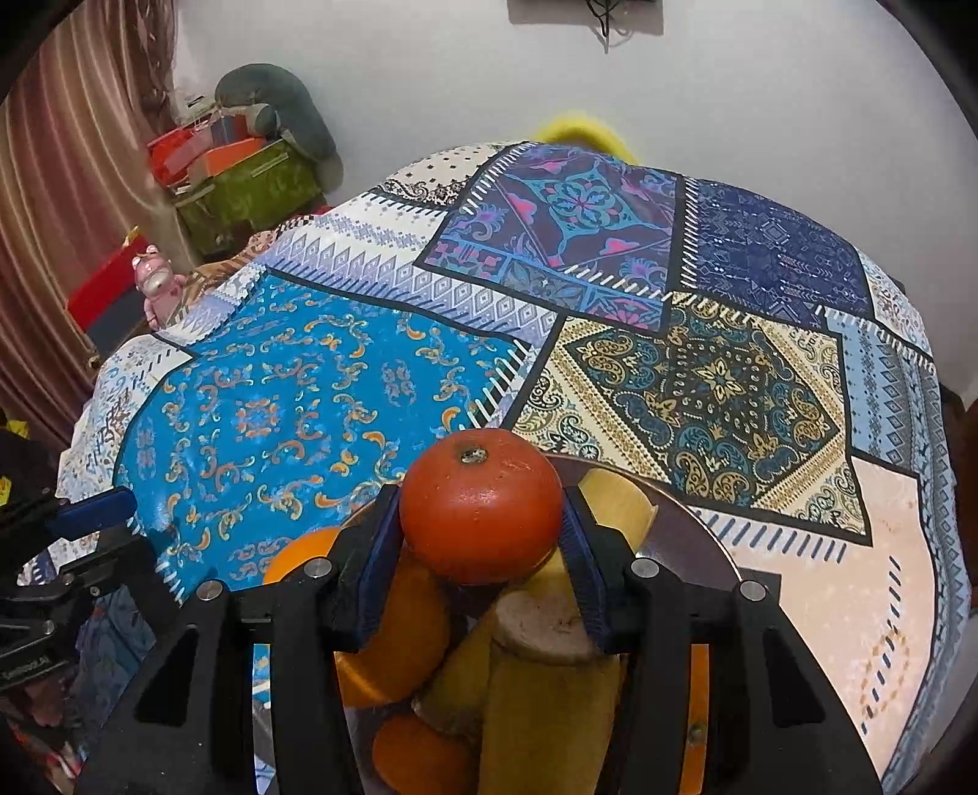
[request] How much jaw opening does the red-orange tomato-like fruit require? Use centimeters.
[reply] Approximately 4.6 cm.
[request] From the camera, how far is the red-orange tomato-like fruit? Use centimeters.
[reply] The depth is 9.5 cm.
